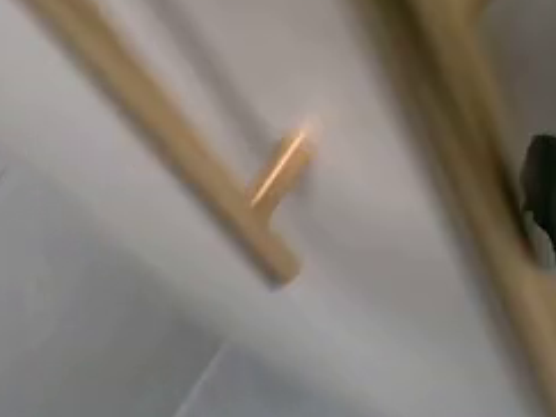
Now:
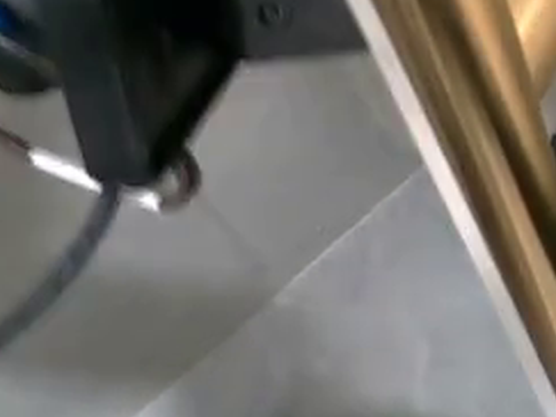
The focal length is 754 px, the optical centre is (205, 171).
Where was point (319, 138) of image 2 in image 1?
[104, 355]
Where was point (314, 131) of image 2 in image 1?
[96, 351]
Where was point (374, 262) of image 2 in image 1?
out of view
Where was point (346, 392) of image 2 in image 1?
out of view
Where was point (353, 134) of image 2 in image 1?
[139, 338]
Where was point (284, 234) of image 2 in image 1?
out of view
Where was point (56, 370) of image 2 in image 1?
out of view
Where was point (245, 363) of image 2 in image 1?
out of view
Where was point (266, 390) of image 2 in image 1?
out of view
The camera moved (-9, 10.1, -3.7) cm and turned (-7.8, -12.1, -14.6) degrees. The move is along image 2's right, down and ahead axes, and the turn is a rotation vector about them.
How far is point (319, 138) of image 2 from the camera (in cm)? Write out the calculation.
Match in image 1: (104, 355)
Lens distortion: small
Without the rotation = (104, 355) rotated by (7.8, 12.1, 14.6) degrees = (234, 238)
Parallax in y = 238 - 138 = 100 px
Pixels from centre = 238 - 171 = 67 px
Depth = (focal length * move down - pixels from centre * move ahead) / parallax = (754 * 10.1 - 67 * (-3.7)) / 100 = (7615.4 - (-247.9)) / 100 = 7863.3 / 100 = 78.6 cm
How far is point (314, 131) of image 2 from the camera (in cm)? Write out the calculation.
Match in image 1: (96, 351)
Lens distortion: small
Without the rotation = (96, 351) rotated by (7.8, 12.1, 14.6) degrees = (228, 232)
Parallax in y = 232 - 131 = 101 px
Pixels from centre = 232 - 171 = 61 px
Depth = (focal length * move down - pixels from centre * move ahead) / parallax = (754 * 10.1 - 61 * (-3.7)) / 101 = (7615.4 - (-225.7)) / 101 = 7841.1 / 101 = 77.6 cm
